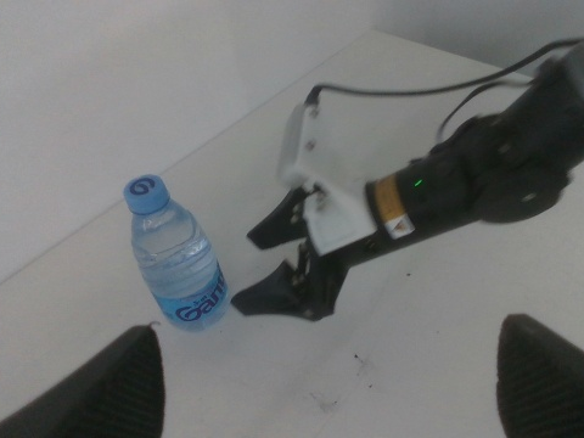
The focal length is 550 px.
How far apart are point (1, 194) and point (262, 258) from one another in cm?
27.1

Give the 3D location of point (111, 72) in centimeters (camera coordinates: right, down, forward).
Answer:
(-19.2, -15.7, 59.9)

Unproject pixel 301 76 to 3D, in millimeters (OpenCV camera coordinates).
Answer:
(14, -211, 813)

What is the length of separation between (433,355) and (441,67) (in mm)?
451

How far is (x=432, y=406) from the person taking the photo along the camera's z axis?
0.44 m

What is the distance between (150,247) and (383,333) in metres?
0.22

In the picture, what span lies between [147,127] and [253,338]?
0.975 ft

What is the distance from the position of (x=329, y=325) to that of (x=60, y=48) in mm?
374

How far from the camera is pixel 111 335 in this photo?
0.55 meters

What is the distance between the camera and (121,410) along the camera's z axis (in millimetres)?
96

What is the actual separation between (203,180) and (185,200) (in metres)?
0.04

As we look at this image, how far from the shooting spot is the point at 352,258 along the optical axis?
16.13 inches

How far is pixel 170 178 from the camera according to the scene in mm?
710

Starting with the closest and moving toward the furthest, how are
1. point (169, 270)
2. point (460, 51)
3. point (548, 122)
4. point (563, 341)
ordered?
point (563, 341) → point (548, 122) → point (169, 270) → point (460, 51)

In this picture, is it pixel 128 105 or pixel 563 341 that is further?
pixel 128 105

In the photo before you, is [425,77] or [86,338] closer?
[86,338]

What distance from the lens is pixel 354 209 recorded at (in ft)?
1.24

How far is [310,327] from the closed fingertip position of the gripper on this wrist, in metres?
0.40

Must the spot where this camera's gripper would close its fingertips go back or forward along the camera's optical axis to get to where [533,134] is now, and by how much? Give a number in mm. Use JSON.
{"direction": "forward", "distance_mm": 204}

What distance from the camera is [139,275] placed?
1.974ft

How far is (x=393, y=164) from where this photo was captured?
650 mm

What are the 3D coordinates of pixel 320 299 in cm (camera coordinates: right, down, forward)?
(2.1, 6.0, 40.7)

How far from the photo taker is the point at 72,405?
84 mm

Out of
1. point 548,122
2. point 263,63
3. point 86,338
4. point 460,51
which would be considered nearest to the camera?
point 548,122

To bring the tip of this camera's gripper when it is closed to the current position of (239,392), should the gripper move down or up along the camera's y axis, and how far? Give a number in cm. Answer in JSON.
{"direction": "down", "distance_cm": 12.0}

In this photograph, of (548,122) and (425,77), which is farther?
(425,77)

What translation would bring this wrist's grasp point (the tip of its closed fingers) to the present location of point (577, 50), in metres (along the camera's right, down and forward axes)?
(0.148, -0.124, 0.180)
